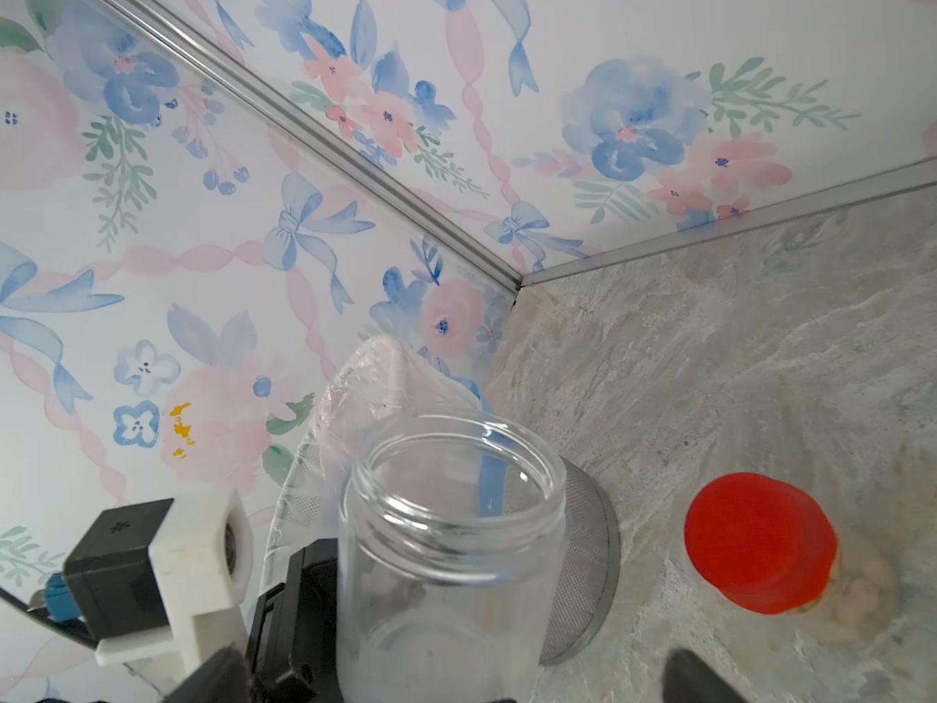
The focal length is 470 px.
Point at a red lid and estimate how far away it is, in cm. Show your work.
Location: (761, 543)
Endpoints: (738, 604), (780, 482)
Apparent size = √((780 − 738)² + (604 − 482)²) = 129 px
Physical size ≈ 6.8 cm
Depth = focal length × physical size / apparent size = 470 × 6.8 / 129 = 24.8 cm
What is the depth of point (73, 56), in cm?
59.7
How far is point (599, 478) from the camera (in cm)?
53.7
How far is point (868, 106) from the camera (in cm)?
37.8
